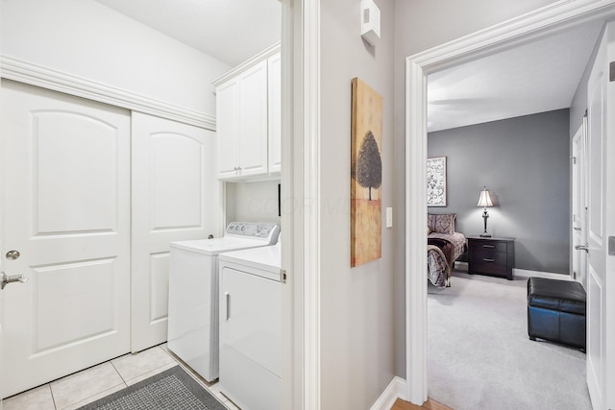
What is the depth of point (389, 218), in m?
1.823
